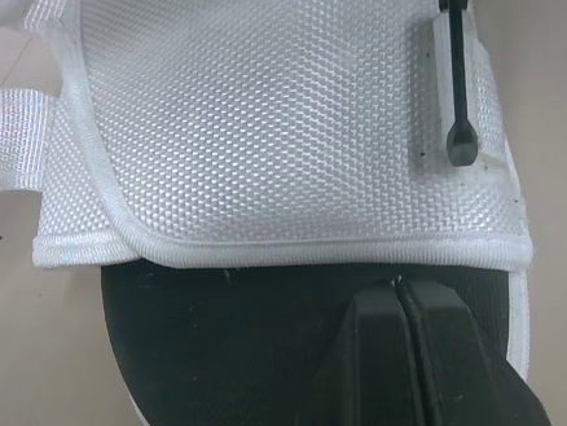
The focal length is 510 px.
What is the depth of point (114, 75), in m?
0.12
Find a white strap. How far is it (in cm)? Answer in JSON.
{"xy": [7, 121], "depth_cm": 11.9}
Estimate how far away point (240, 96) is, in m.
0.11
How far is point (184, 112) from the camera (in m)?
0.11
